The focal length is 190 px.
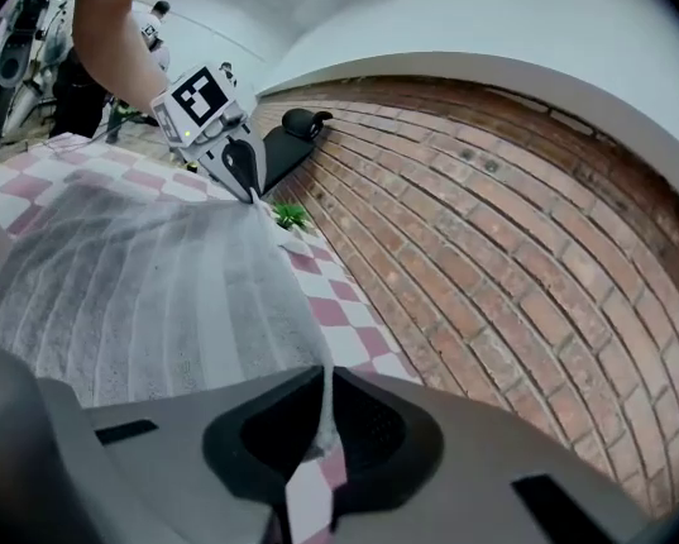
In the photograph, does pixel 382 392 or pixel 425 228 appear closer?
pixel 382 392

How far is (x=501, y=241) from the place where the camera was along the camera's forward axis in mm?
315

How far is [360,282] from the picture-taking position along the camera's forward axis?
0.52m

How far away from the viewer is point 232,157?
0.24 metres

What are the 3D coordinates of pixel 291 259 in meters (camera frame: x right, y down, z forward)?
(-0.101, -0.025, 0.392)

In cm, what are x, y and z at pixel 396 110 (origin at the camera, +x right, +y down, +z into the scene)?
(20.8, -58.0, 55.8)

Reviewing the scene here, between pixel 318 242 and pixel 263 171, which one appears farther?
pixel 318 242

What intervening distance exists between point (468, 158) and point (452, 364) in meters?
0.47

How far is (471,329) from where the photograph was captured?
324mm

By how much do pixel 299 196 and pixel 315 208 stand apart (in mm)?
170

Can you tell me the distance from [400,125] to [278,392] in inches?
29.44

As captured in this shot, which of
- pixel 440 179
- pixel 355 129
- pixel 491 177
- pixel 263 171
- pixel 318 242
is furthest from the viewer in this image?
pixel 355 129

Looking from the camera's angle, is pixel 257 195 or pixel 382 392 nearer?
pixel 382 392

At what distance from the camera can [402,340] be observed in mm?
408

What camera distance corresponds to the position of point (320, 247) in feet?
1.84

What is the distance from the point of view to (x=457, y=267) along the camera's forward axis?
0.37m

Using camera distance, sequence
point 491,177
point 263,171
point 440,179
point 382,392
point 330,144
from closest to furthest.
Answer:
point 382,392
point 263,171
point 491,177
point 440,179
point 330,144

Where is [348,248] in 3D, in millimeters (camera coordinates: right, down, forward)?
(27, -71, 576)

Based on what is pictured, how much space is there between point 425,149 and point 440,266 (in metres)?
0.34

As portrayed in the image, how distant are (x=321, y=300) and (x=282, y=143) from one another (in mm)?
843

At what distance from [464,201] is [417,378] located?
40.0cm

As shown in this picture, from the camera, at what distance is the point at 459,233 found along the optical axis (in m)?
0.38

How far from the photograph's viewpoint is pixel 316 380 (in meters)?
0.09
